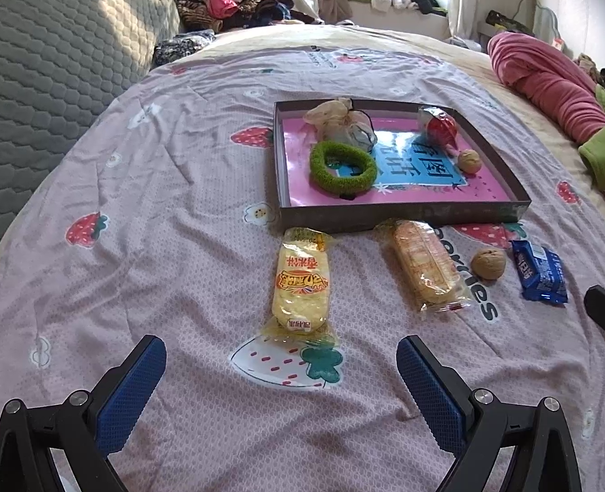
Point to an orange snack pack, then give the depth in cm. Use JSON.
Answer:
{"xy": [422, 259], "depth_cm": 21.0}

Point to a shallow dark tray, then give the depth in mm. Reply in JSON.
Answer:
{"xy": [400, 214], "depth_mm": 249}

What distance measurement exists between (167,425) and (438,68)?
0.93 meters

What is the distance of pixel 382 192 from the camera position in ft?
0.96

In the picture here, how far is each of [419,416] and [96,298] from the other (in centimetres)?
28.2

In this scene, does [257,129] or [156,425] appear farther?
[257,129]

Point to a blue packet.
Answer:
[540, 269]

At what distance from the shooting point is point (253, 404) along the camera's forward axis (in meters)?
0.16

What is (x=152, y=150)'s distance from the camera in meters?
0.35

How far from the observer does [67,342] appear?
0.17m

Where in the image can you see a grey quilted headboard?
(19, 84)

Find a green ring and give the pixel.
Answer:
(343, 166)

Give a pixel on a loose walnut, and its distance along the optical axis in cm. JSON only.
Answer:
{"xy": [488, 264], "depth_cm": 20.8}

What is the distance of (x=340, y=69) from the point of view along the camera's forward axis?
0.53 m

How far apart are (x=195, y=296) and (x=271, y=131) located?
0.27 meters

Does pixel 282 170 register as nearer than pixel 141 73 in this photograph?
Yes

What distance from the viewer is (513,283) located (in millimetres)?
211

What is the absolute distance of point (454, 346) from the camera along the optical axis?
17.9cm

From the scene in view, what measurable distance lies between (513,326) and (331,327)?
164 mm

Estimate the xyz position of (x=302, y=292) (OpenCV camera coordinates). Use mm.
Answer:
(0, 32, 190)

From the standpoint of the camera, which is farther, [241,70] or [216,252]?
[241,70]

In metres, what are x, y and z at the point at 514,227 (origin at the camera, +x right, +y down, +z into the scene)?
(0.258, -0.025, 0.263)

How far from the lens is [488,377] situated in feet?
0.51
